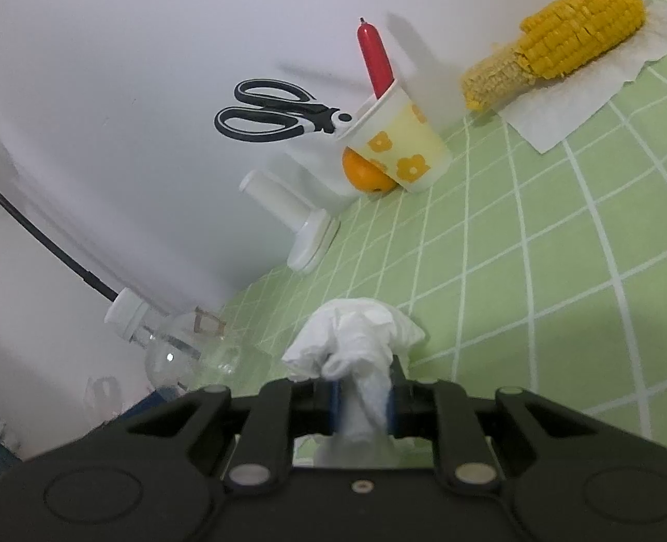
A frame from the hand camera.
- Of the two, the paper napkin at (591,101) and pixel (620,116), which one is farther back? (Use "unknown" if it's out of view.)
- The paper napkin at (591,101)
- What's the camera depth reading for the bottle at (187,354) in cm? (Use "unknown" if it's out of view.)
- 19.5 centimetres
